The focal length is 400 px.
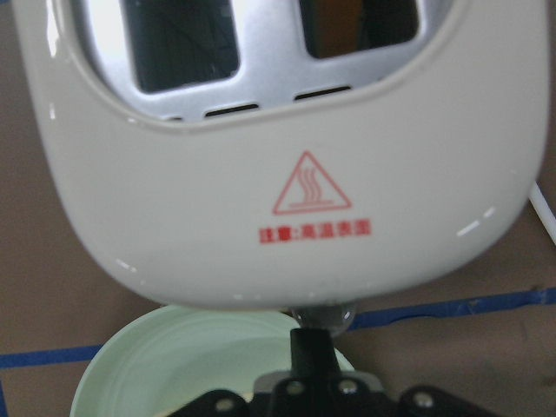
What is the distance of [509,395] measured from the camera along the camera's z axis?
24.0 centimetres

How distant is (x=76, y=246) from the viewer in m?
0.266

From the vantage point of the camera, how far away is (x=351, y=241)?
0.090 meters

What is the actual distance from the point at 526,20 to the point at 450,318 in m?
0.196

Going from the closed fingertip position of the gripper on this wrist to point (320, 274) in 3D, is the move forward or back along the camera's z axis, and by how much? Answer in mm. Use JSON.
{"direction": "back", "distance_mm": 67}

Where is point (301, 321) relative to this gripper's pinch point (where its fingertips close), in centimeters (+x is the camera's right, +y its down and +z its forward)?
(-0.4, -1.8, -1.4)

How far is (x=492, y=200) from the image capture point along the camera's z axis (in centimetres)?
8.8

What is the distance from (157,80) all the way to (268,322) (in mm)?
172

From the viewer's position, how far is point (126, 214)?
9.7 cm

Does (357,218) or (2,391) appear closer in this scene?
(357,218)

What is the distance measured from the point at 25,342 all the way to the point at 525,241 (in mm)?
329

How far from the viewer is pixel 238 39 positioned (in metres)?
0.095

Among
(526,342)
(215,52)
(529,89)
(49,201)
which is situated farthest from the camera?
(49,201)

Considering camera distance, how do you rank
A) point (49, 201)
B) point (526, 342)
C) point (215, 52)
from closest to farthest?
point (215, 52), point (526, 342), point (49, 201)

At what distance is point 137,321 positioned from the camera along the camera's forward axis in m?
0.238

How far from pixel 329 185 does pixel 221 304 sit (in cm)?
4.0

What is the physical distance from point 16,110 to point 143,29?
0.698ft

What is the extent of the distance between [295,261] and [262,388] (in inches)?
2.68

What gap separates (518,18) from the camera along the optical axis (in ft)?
0.274

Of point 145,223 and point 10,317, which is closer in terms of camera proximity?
point 145,223

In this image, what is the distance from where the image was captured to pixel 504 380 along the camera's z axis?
24.0 cm

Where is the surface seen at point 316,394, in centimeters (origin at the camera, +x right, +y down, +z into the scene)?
(0.9, 5.2, 11.0)

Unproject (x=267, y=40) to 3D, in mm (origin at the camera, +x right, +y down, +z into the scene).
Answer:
(-4, -39, 94)

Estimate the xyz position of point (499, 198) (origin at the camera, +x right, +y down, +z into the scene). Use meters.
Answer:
(0.048, -0.002, 0.089)

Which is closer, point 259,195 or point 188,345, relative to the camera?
point 259,195

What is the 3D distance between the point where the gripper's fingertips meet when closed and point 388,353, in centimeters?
10.7

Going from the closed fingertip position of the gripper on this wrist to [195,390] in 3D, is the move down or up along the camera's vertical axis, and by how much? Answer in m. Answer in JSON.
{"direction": "down", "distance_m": 0.058}
